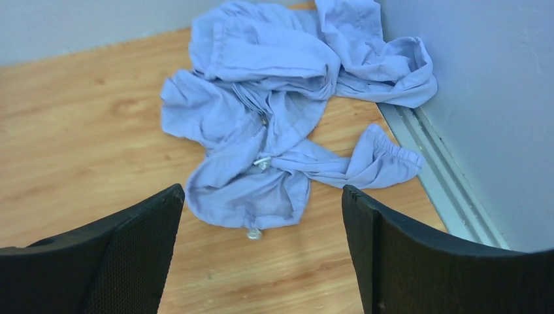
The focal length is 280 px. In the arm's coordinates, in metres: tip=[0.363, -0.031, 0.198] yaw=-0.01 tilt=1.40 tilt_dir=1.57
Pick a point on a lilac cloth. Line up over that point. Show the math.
Lilac cloth: at (279, 58)
Going straight down, the gripper lands at: (278, 258)
Error right in the picture: about 0.008 m
Error up in the picture: about 0.229 m
Picture right, in the arm's axes = (cos(yaw), sin(yaw)) = (cos(-0.01), sin(-0.01)) = (1.000, -0.010)
Picture up, in the arm's axes = (-sin(yaw), cos(yaw)) = (0.010, 1.000)
Move = error right * picture right + error up * picture up = 0.008 * (1.000, -0.010) + 0.229 * (0.010, 1.000) = (0.010, 0.229) m
Target = tip + move = (0.363, -0.031) + (0.010, 0.229) = (0.373, 0.198) m
Length of the move = sqrt(0.010^2 + 0.229^2) = 0.229 m
Lined up already (within 0.02 m)? 0.229 >= 0.02, so no
